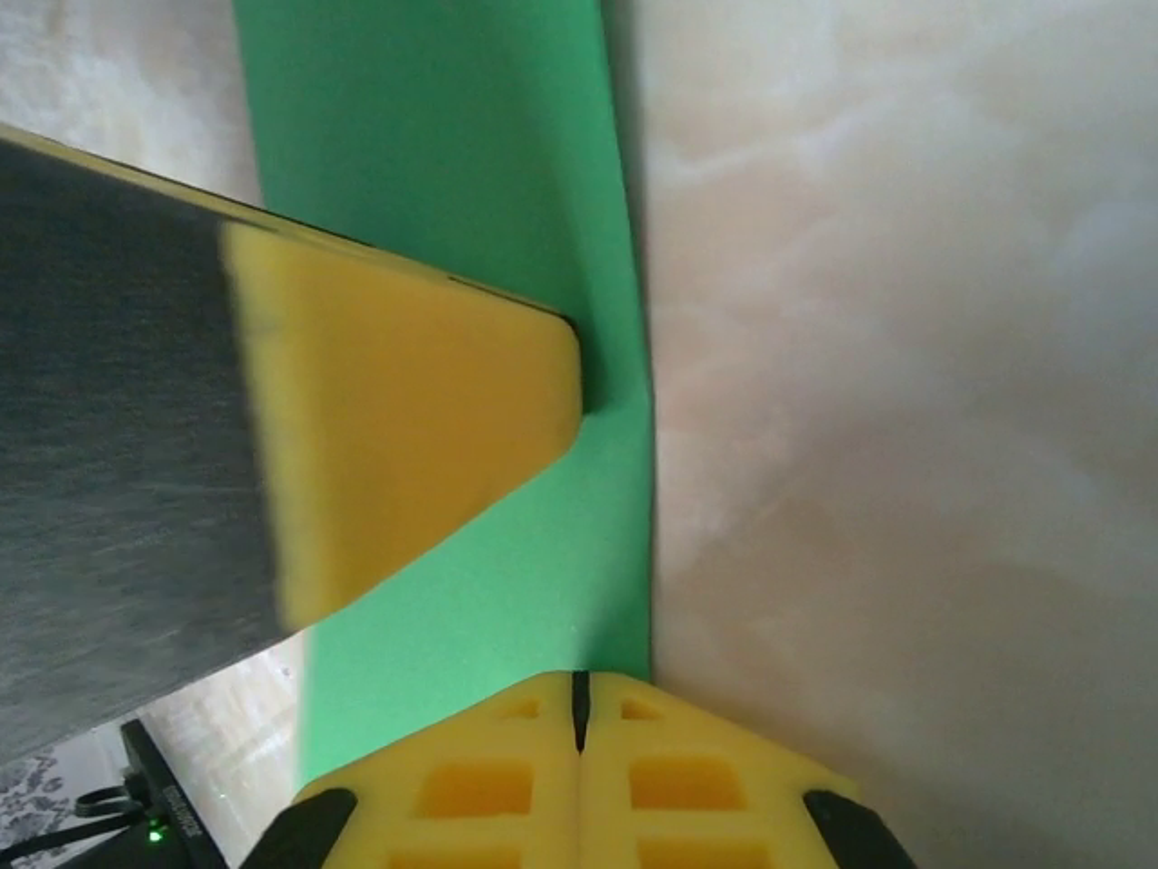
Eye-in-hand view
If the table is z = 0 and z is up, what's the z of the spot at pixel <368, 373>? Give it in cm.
~3.1 cm

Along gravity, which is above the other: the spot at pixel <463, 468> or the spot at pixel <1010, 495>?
the spot at pixel <463, 468>

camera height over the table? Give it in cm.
~6.2 cm

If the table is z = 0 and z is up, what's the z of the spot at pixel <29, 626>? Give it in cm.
~5.9 cm

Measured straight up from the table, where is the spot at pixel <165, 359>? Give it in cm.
~4.6 cm

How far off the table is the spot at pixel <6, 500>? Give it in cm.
~5.8 cm

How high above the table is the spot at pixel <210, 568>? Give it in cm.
~4.7 cm

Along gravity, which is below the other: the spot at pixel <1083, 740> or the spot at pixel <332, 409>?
the spot at pixel <1083, 740>

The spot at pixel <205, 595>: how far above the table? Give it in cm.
~4.7 cm

